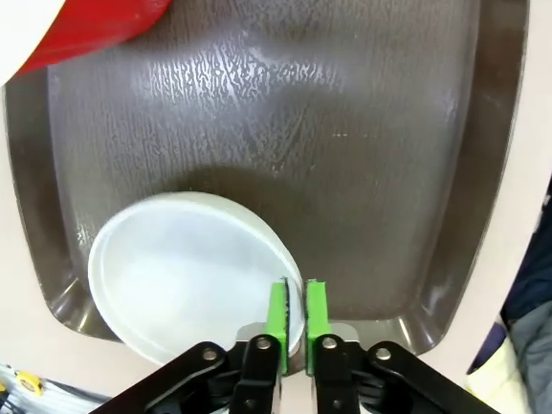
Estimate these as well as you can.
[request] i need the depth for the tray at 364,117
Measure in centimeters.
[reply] 17.5 centimeters
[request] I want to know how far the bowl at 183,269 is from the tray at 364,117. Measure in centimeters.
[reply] 12.5 centimeters
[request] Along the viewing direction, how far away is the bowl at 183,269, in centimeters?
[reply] 17.5 centimeters
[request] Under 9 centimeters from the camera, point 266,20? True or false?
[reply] false
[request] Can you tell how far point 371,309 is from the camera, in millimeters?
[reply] 230 millimeters
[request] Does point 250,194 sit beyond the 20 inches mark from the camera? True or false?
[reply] false
